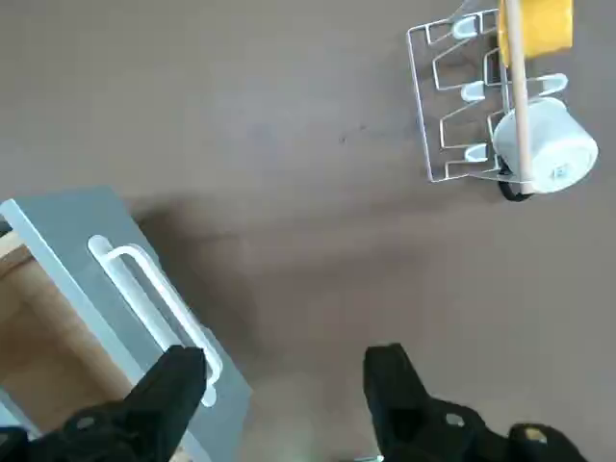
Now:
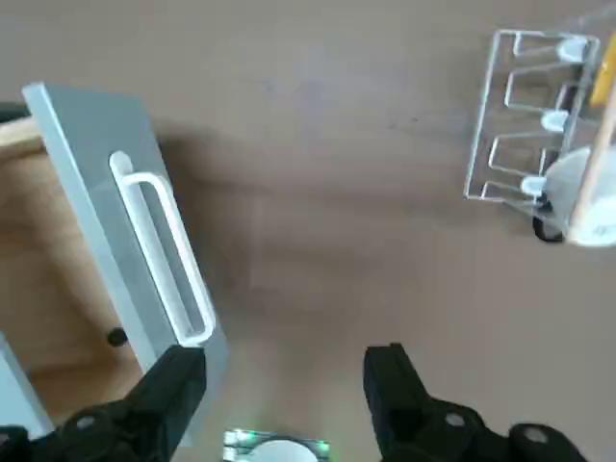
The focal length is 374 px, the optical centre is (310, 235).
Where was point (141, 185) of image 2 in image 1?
[121, 258]
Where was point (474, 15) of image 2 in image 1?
[382, 23]
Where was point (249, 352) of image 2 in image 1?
[280, 388]
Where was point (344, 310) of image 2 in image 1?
[355, 321]
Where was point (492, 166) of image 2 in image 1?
[445, 147]
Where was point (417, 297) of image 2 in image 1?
[419, 289]
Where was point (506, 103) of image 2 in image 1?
[438, 88]
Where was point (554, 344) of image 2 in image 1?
[567, 294]
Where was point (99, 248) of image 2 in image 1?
[96, 324]
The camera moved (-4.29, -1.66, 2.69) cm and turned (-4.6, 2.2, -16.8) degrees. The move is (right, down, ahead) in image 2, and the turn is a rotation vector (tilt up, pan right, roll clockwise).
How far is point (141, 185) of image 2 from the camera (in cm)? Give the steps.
In image 1: (121, 258)
Lens distortion: small
With the camera's turn undone = (121, 258) rotated by (4.6, -2.2, 16.8) degrees = (108, 169)
Disparity in x = 108 - 141 = -33 px
Pixels from centre = 108 - 310 = -202 px
Depth = (focal length * move right - pixels from centre * move ahead) / disparity = (374 * (-4.29) - (-202) * 2.69) / (-33) = (-1604.46 - (-543.38)) / (-33) = -1061.08 / (-33) = 32.2 cm
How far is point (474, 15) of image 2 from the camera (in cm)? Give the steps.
In image 1: (382, 23)
Lens distortion: small
With the camera's turn undone = (382, 23) rotated by (4.6, -2.2, 16.8) degrees = (435, 14)
Disparity in x = 435 - 474 = -39 px
Pixels from centre = 435 - 310 = 125 px
Depth = (focal length * move right - pixels from centre * move ahead) / disparity = (374 * (-4.29) - 125 * 2.69) / (-39) = (-1604.46 - 336.25) / (-39) = -1940.71 / (-39) = 49.8 cm
